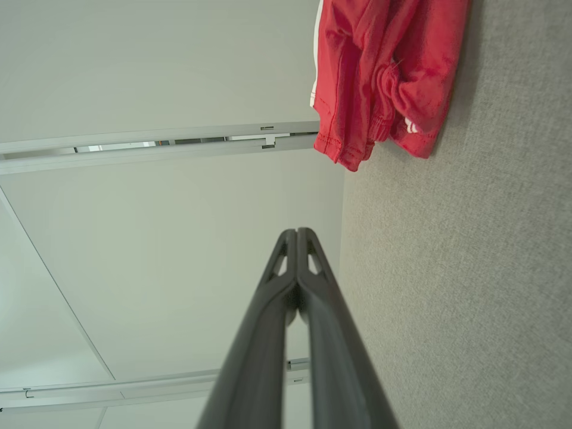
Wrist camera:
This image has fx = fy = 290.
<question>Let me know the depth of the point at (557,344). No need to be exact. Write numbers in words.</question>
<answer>Fourteen centimetres.</answer>
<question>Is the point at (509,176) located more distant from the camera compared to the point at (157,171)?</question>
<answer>No.</answer>
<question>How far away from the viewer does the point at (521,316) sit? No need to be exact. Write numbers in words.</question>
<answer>Sixteen centimetres.</answer>
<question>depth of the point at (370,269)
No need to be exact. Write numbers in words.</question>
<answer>Thirty-nine centimetres.</answer>
